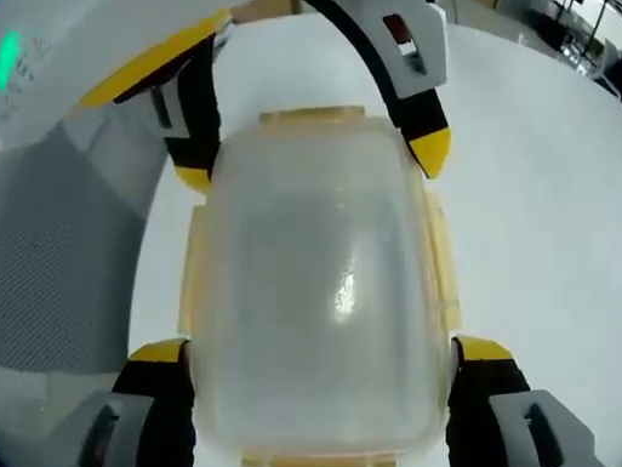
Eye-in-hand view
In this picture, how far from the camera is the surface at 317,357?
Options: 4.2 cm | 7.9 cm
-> 7.9 cm
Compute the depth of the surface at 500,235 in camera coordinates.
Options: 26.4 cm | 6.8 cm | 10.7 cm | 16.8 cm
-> 16.8 cm
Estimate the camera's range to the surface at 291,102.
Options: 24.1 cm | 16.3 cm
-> 24.1 cm
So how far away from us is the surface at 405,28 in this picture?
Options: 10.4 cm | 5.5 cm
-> 5.5 cm
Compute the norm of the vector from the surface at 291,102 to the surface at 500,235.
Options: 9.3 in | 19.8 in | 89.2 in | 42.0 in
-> 9.3 in
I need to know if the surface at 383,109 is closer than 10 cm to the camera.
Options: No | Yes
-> No
